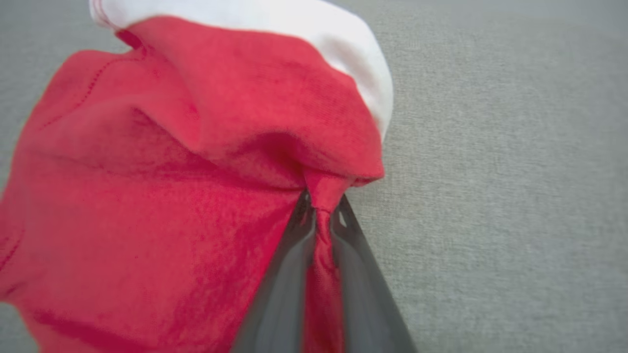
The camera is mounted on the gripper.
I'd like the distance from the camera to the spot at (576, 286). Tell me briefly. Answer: The range from the camera to the spot at (576, 286) is 0.116 m.
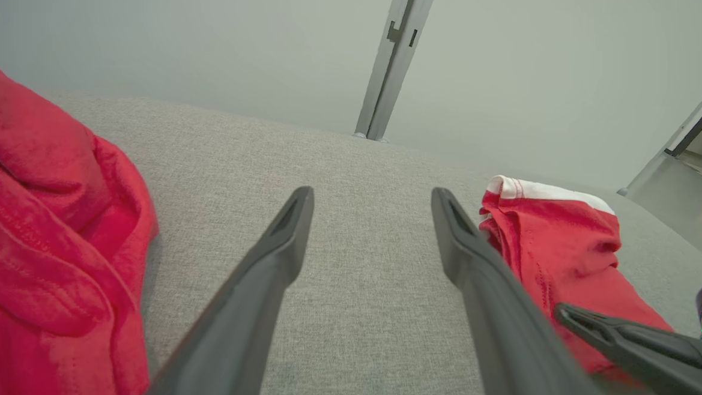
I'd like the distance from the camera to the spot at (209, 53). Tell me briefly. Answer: The range from the camera to the spot at (209, 53) is 0.575 m.
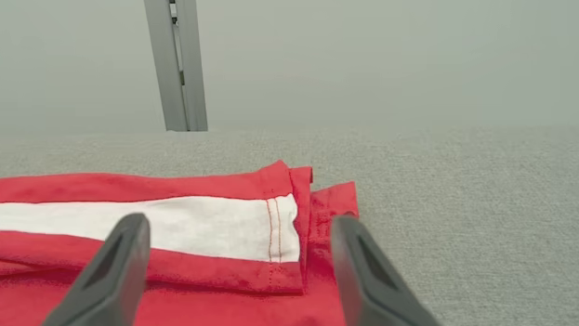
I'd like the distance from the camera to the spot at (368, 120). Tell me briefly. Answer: The range from the camera to the spot at (368, 120) is 0.791 m.
